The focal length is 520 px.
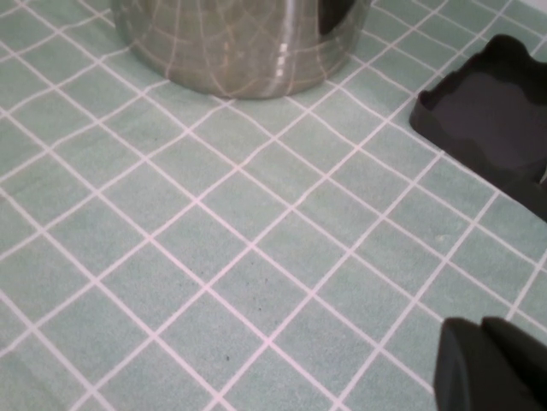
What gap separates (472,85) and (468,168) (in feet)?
0.315

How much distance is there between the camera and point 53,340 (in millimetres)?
263

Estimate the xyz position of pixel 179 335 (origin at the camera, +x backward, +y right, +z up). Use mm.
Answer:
(-272, -49, -62)

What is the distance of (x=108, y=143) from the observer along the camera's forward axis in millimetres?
342

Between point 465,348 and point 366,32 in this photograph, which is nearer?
point 465,348

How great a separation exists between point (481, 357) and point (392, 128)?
303mm

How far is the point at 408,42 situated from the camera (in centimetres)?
44.2

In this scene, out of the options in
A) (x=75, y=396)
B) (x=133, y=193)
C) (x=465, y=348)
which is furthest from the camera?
(x=133, y=193)

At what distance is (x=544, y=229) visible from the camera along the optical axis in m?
0.342

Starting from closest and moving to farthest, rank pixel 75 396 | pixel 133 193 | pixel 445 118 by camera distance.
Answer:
pixel 75 396, pixel 133 193, pixel 445 118

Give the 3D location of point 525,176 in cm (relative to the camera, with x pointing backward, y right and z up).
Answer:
(-34.2, 16.6, 2.6)

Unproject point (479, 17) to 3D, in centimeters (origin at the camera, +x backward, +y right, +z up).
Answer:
(-47.4, 18.7, 18.0)

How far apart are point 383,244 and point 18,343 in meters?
0.209

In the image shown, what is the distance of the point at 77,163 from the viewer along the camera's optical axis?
328mm

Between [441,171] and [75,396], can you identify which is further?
[441,171]

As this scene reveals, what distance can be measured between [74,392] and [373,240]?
0.186 meters

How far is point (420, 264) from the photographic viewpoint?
1.035 feet

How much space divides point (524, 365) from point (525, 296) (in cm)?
24.3

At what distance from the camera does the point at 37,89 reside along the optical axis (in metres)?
0.362

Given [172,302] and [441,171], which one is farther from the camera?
[441,171]

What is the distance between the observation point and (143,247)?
30.0 centimetres

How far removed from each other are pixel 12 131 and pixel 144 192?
0.098 m

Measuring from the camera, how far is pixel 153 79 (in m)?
0.382
